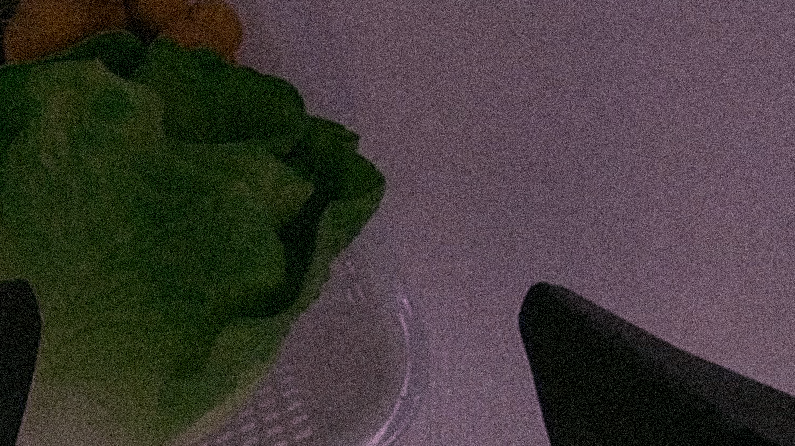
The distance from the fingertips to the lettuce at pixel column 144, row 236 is ninety-two millimetres.
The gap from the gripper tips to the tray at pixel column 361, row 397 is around one hundred sixty-one millimetres.
